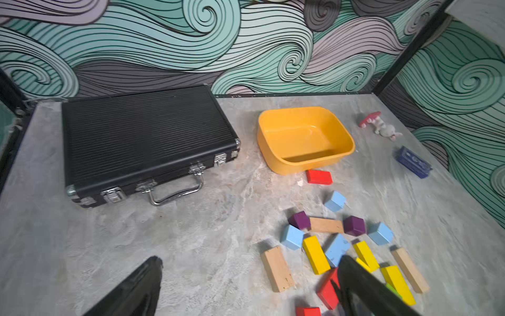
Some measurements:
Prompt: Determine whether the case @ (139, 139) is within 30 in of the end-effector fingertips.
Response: yes

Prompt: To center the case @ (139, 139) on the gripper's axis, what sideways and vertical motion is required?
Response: Move the gripper 20.7 cm left and 2.9 cm down.

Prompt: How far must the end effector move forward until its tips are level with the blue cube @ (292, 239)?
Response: Around 16.9 cm forward.

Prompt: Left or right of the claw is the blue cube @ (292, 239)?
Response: Right, as far as I can tell.

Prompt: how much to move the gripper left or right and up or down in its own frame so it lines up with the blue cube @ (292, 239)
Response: Shift 7.9 cm right and 18.2 cm down.

